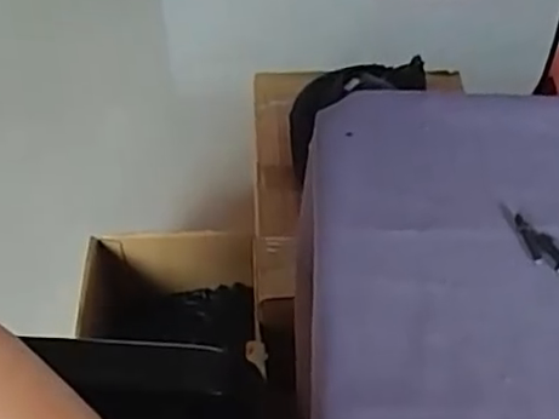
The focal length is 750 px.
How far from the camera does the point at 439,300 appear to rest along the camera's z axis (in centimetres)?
43.6

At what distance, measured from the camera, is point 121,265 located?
96.1 centimetres

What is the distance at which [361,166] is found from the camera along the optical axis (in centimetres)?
50.9

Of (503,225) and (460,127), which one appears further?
(460,127)

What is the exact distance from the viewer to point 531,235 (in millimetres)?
468

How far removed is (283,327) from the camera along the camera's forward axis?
2.650 ft

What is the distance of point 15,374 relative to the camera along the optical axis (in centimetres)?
33.8

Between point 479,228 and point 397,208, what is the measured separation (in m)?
0.05

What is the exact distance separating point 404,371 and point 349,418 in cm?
4.2

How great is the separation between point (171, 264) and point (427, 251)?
1.819ft

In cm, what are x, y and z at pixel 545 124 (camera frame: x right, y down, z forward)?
(18.7, -6.0, 53.2)

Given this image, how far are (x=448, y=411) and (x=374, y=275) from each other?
0.09m

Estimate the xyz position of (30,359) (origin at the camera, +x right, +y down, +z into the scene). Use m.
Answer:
(-0.117, 0.070, 0.352)

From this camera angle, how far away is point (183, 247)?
36.77 inches

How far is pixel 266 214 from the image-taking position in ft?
2.98

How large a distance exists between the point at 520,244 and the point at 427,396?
0.13m

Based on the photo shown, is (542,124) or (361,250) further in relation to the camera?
(542,124)

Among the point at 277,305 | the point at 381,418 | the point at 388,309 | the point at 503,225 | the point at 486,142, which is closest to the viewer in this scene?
the point at 381,418

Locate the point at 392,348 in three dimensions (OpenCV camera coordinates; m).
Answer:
(0.062, 0.076, 0.411)

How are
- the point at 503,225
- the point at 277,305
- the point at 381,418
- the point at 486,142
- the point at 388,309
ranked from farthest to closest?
the point at 277,305 → the point at 486,142 → the point at 503,225 → the point at 388,309 → the point at 381,418

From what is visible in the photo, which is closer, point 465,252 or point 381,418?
point 381,418

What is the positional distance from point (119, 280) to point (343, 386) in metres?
0.63

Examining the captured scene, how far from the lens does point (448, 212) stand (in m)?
0.48
